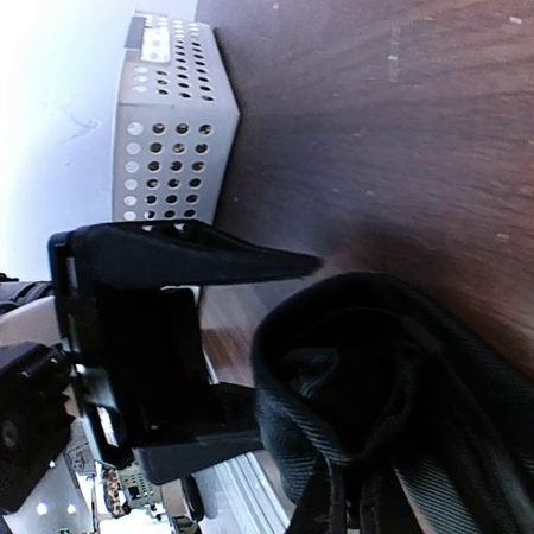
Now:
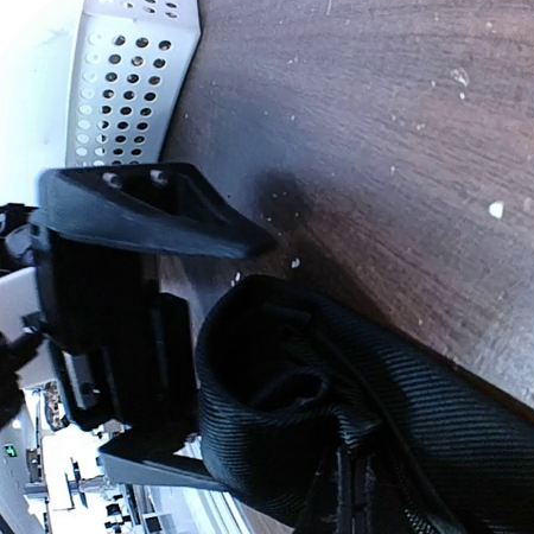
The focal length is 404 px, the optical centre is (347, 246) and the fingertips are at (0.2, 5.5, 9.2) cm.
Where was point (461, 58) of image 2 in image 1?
out of view
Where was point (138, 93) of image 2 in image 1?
[182, 180]
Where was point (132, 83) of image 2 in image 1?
[175, 171]
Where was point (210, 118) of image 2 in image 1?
[266, 199]
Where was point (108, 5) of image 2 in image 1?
[142, 93]
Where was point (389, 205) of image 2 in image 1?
[504, 274]
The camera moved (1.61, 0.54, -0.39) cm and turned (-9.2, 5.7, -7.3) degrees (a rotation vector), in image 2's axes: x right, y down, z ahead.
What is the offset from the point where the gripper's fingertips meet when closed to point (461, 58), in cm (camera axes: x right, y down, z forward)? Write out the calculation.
Same point in image 1: out of view, so can't triangulate
Estimated depth ≈ 7.3 cm
Right of the camera ≈ 2.3 cm
Down from the camera ≈ -3.8 cm
From the fingertips = (right, down, depth) − fingertips = (2.3, -3.8, 7.3) − (0.2, 5.5, 9.2) = (2.1, -9.3, -1.9) cm
Between the fingers? no
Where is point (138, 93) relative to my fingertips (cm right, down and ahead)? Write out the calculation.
Same point in image 1: (182, 180)
Lens distortion: too large to triangulate
Estimated depth ≈ 24.2 cm
Right of the camera ≈ -14.7 cm
Down from the camera ≈ -10.8 cm
From the fingertips = (right, down, depth) − fingertips = (-14.7, -10.8, 24.2) − (0.2, 5.5, 9.2) = (-14.9, -16.3, 15.0) cm
Between the fingers? no
